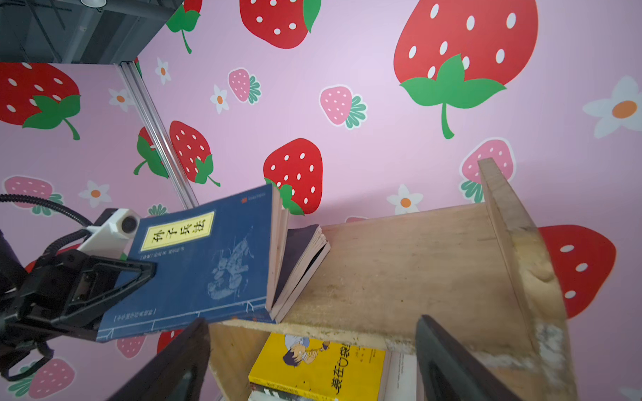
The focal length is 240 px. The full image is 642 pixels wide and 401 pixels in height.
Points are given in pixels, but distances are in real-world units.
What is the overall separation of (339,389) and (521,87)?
44.2 centimetres

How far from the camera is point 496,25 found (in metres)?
0.310

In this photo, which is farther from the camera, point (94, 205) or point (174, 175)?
point (174, 175)

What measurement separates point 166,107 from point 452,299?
811mm

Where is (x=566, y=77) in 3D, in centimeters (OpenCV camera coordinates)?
(30.1, -14.1, 29.8)

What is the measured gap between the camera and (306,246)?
285 millimetres

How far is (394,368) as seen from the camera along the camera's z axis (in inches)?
13.30

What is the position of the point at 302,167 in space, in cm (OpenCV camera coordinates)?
(-4.4, -7.1, 53.6)

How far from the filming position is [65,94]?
1.820 ft

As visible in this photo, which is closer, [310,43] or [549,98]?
[549,98]

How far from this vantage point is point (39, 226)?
1.619 ft

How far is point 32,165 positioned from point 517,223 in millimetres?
835

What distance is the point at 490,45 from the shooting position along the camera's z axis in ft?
1.047

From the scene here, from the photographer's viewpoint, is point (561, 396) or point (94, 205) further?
point (94, 205)

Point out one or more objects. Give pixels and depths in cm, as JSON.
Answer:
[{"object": "navy book", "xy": [204, 268], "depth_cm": 23.6}, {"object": "wooden shelf", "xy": [417, 264], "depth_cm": 23.8}, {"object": "yellow book", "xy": [318, 370], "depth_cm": 34.6}]

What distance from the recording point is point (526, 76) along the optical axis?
314mm

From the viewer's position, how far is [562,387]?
133 mm

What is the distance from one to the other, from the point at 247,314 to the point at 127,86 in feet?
2.601
